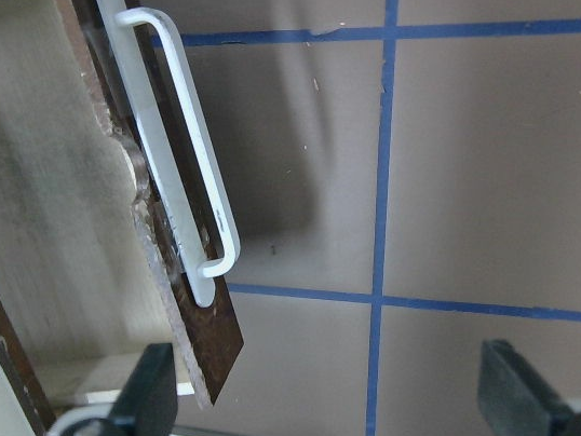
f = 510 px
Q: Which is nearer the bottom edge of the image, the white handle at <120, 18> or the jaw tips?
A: The jaw tips are nearer the bottom of the image than the white handle at <120, 18>.
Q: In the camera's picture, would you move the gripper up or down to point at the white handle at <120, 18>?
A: The gripper should go up.
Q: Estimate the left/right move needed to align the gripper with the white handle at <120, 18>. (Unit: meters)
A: Around 0.106 m left.
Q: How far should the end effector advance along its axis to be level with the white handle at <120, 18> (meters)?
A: Roughly 0.138 m ahead of the tips.
